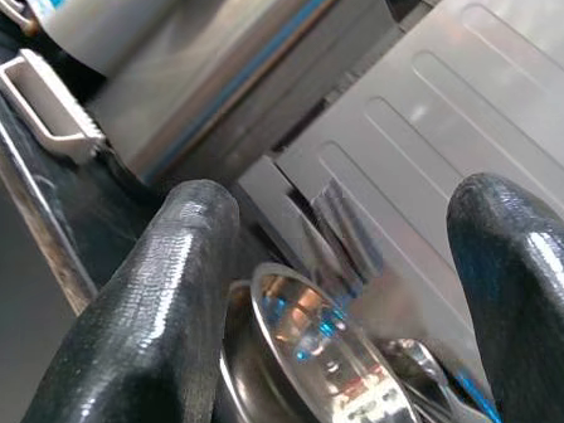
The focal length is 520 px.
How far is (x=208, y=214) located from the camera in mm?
88

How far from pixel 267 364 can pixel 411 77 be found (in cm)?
45.6

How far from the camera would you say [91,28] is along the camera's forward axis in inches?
14.10

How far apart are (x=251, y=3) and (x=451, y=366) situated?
1.389 feet

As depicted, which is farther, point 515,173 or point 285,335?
point 515,173

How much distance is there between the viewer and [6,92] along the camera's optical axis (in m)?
0.310

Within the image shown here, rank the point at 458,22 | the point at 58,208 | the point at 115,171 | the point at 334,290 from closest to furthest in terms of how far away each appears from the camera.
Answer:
the point at 58,208 → the point at 115,171 → the point at 334,290 → the point at 458,22

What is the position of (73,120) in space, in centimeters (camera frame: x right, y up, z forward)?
(-13.1, 5.8, 31.6)

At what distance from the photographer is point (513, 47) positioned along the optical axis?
1.819 ft

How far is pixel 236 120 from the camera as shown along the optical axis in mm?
359

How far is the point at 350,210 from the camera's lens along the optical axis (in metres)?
0.589

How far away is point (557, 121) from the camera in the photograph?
1.745 feet

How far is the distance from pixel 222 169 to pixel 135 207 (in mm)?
71

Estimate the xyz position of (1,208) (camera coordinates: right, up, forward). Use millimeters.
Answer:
(-148, 2, 270)

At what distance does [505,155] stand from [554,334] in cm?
53.9

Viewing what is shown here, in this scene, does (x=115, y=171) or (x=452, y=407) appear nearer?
(x=115, y=171)

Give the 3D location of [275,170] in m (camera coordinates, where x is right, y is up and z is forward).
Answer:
(-0.008, 0.051, 0.620)

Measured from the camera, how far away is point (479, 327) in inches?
3.42

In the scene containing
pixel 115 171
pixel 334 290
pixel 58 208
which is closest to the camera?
pixel 58 208

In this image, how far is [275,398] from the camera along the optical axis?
225 millimetres

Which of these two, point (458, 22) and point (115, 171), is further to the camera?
point (458, 22)

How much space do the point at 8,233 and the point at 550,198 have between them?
1.675 feet
